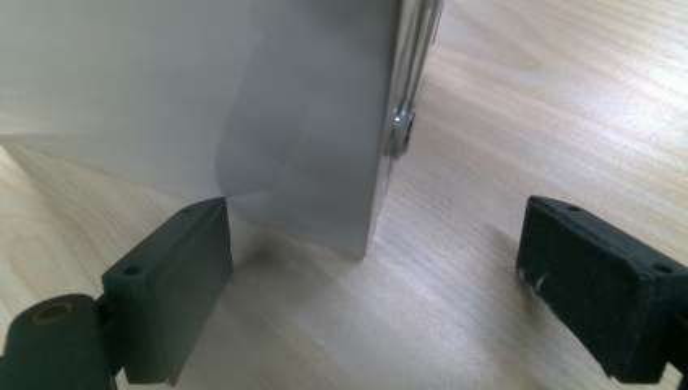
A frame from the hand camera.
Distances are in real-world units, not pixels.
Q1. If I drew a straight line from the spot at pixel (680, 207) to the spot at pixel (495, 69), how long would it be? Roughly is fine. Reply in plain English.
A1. Roughly 8 cm.

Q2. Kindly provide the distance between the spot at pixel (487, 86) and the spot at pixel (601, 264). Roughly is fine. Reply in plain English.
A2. About 9 cm.

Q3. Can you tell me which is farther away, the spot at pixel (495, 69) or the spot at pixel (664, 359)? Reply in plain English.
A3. The more distant is the spot at pixel (495, 69).

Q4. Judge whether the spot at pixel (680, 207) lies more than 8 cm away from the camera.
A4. Yes

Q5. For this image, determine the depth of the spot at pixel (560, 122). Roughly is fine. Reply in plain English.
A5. Roughly 13 cm.

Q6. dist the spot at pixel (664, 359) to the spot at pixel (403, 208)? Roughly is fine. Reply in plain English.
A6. roughly 7 cm

